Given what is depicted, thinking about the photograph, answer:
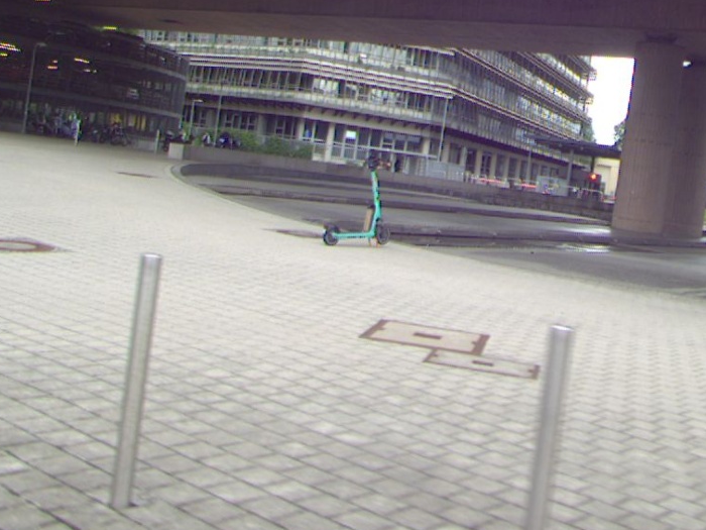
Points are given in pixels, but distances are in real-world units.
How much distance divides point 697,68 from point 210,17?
27.6 meters

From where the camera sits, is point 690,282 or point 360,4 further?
point 360,4

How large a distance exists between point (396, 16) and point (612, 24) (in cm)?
1093

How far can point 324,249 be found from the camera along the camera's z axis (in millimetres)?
13364

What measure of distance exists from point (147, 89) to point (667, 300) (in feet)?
183

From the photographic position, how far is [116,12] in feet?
199

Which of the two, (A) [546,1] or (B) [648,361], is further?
(A) [546,1]

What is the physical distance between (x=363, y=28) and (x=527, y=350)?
143 ft

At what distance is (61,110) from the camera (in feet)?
195

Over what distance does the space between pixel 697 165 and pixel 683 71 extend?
16.8ft

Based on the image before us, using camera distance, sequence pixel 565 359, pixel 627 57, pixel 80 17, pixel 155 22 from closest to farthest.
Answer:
1. pixel 565 359
2. pixel 627 57
3. pixel 155 22
4. pixel 80 17

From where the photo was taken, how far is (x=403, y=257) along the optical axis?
540 inches

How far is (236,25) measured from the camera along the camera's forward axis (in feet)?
187

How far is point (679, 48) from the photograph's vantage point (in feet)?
122

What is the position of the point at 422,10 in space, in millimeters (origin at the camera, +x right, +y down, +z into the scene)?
(3140, -11076, 44312)

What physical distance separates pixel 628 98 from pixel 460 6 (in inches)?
358

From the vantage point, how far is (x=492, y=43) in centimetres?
4740

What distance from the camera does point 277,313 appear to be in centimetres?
841

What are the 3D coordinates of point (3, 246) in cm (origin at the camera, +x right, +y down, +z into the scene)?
(-354, -21, 1074)

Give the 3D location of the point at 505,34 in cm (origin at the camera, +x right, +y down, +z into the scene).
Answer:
(700, -1010, 4444)

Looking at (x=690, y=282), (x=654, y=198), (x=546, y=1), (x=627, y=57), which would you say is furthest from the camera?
(x=627, y=57)

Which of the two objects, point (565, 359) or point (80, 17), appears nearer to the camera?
point (565, 359)

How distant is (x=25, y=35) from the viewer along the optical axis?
188 feet
